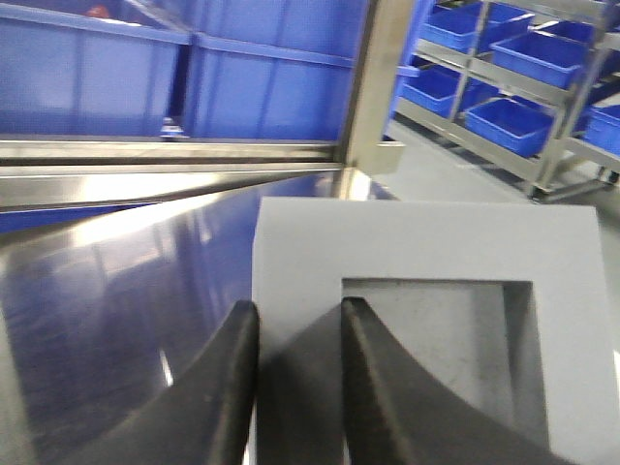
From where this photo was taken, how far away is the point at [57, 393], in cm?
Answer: Maybe 40.4cm.
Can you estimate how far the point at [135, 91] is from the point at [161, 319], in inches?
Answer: 14.6in
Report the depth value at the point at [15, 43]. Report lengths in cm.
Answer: It's about 58.7cm away.
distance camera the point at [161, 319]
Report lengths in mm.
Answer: I'd estimate 490mm.
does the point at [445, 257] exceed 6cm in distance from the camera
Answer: Yes
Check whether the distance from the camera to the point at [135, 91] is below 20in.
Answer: No
